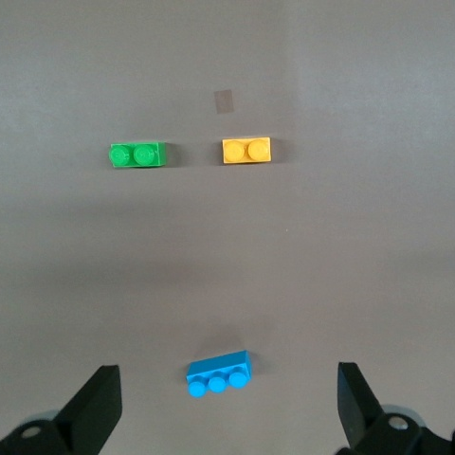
**Question:** Turning the photo upside down by flipping it top to bottom, on which side would the green plastic brick located at <138, 154> appear, left or right?
Options: left | right
**Answer:** left

**Question:** Suppose someone exchanges the positions of the green plastic brick located at <138, 154> and the yellow block located at <244, 149>; where would the yellow block located at <244, 149> sit relative to the green plastic brick located at <138, 154> in the photo, right or left?
Options: right | left
**Answer:** left

